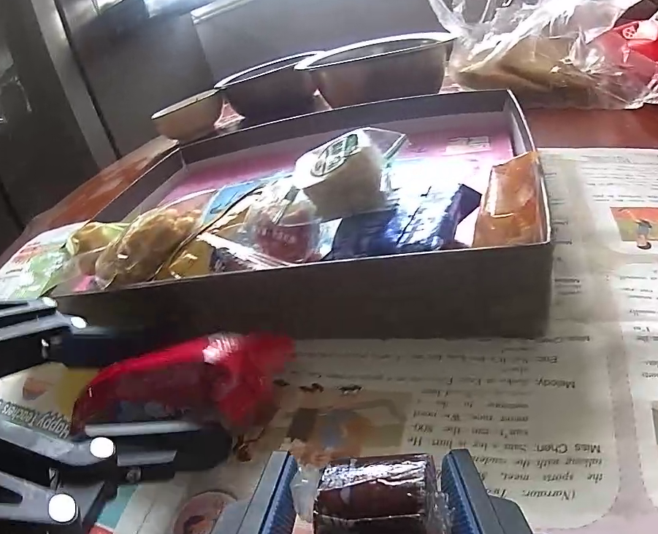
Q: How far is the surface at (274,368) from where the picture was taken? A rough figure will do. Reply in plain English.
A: Somewhere near 16 cm.
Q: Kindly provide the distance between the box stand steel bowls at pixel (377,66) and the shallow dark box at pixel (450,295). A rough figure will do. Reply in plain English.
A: It comes to 31 cm.
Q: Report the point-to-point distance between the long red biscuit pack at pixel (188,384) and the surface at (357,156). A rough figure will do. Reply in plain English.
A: Around 11 cm.
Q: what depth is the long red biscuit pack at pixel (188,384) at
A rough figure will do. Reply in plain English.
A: Somewhere near 15 cm.
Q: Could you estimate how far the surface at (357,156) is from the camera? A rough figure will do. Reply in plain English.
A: It's roughly 18 cm from the lens.
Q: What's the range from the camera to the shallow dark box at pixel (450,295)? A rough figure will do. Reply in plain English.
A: About 15 cm.
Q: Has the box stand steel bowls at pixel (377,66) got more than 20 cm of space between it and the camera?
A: Yes.
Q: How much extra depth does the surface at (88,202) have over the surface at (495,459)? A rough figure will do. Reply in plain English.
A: That's about 45 cm.
